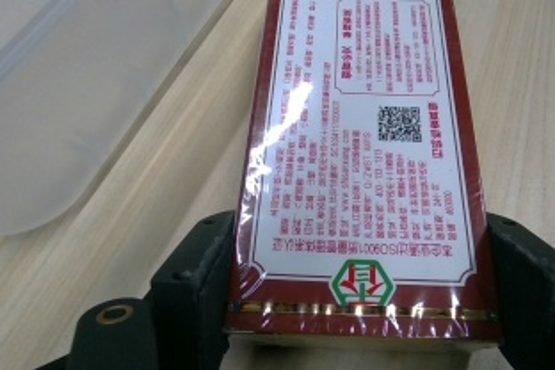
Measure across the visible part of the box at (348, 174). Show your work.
Physical size: about 5.2 cm
Endpoints: (244, 174), (477, 174)
Size in pixels = 477 - 244 = 233 px
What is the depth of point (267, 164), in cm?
8.6
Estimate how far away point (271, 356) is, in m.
0.102
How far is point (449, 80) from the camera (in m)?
0.096
